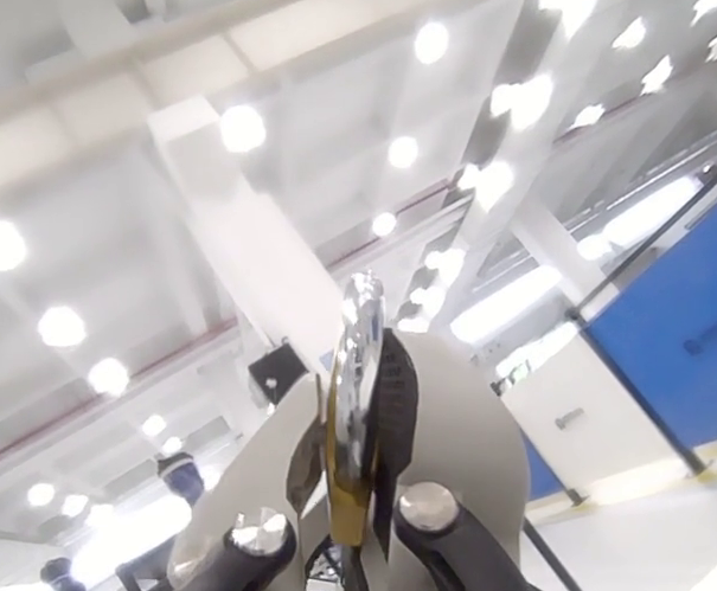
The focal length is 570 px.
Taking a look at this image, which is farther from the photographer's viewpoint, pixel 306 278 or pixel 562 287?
pixel 562 287

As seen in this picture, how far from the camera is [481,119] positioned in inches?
188.84

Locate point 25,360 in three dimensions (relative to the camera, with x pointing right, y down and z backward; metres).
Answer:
(-2.318, 0.450, -3.944)

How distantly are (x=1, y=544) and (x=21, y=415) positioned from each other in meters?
1.827

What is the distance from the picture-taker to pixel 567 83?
4398mm

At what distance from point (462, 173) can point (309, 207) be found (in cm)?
152.1

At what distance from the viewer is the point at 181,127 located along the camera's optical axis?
2.843 meters

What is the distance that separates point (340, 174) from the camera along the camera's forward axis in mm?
4269

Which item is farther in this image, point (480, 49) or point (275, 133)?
point (480, 49)

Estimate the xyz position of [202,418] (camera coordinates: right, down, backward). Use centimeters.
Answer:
(-158.5, 125.3, -571.7)

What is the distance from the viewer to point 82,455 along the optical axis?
5.201 meters

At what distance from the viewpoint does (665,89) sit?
17.302 ft

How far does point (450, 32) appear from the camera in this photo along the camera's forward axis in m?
3.871

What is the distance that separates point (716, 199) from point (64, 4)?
9.493ft

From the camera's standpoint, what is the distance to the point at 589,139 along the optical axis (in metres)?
5.215

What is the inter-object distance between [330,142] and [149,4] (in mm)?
1367

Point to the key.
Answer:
(357,342)

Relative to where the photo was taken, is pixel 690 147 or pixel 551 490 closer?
pixel 551 490
